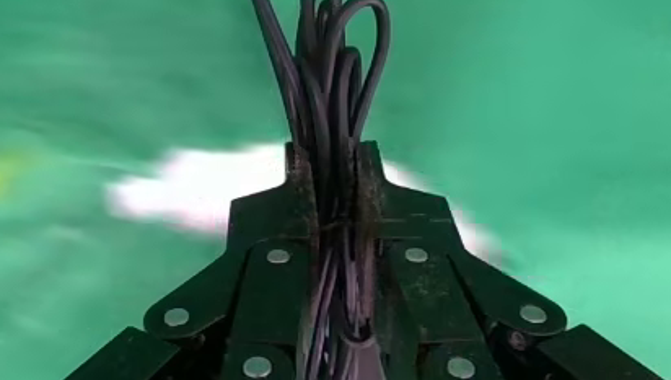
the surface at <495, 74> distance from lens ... 21.0 centimetres
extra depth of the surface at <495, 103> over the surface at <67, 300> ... 3.0 centimetres
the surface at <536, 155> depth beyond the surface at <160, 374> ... 12.7 centimetres
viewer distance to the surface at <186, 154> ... 18.6 centimetres
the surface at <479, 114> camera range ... 21.0 centimetres
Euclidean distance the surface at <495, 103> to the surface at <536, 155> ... 2.1 centimetres
